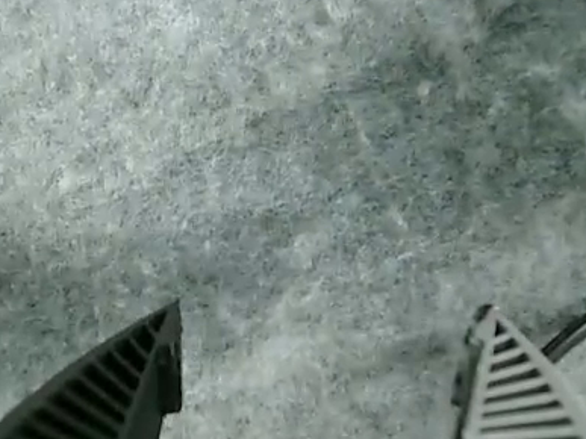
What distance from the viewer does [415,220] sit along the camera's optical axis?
17.9 centimetres

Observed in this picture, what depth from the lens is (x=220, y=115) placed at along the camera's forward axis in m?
0.180

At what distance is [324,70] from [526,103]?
5.1cm

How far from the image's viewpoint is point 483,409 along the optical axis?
100 millimetres

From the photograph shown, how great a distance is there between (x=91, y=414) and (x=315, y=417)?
90 millimetres

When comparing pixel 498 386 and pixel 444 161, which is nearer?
pixel 498 386

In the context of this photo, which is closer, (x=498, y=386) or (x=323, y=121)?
(x=498, y=386)

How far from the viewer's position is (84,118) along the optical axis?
0.181m

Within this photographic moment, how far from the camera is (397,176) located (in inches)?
7.04

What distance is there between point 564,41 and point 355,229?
0.227 ft

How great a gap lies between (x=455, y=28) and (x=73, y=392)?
0.131 metres

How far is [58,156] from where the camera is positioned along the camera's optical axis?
0.180 meters

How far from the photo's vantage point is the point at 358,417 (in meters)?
0.179

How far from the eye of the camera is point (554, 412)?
9.9 centimetres

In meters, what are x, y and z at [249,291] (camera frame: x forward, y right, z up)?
(0.178, -0.011, -0.019)

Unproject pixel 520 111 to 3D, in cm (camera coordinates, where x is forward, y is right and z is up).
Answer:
(17.9, 5.6, 2.7)

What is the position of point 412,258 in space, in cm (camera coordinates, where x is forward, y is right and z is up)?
(17.9, 3.0, -1.0)

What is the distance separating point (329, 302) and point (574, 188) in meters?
0.067

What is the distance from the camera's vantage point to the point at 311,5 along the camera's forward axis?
0.181 metres

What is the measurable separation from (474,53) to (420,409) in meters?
0.092
